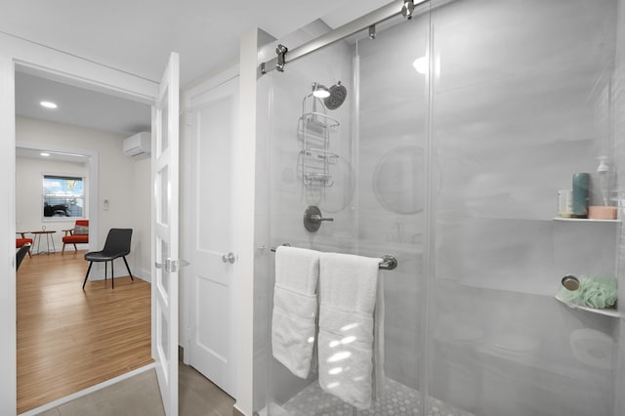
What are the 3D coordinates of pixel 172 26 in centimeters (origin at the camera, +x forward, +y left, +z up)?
(150, 74, 96)

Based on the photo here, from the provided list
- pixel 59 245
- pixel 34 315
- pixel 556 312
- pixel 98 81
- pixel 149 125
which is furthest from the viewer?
pixel 59 245

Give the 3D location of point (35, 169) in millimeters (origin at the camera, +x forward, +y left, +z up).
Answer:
(6855, 6693, 933)

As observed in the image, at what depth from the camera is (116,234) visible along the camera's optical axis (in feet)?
14.3

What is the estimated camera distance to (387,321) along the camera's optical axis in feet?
3.89

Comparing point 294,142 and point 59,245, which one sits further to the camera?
point 59,245

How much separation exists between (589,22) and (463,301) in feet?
3.78

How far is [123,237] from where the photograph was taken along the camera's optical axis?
4.37 metres

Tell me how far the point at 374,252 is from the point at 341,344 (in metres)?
0.39

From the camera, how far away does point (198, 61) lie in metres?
1.86

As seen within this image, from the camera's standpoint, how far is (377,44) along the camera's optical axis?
119 centimetres

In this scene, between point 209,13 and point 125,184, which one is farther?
point 125,184

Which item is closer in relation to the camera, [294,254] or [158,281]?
[294,254]

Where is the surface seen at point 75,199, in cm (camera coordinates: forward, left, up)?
(759, 634, 22)

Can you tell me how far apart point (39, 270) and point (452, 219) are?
22.2 feet

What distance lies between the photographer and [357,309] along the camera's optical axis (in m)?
1.12

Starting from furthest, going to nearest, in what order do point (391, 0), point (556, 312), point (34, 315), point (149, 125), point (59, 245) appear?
point (59, 245), point (149, 125), point (34, 315), point (391, 0), point (556, 312)

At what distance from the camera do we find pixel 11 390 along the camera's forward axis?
5.10ft

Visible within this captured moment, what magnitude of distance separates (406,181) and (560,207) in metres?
0.57

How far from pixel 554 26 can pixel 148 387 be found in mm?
2916

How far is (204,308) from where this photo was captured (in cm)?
206

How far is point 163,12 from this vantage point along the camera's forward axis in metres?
1.38

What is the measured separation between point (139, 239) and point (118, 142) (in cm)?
167
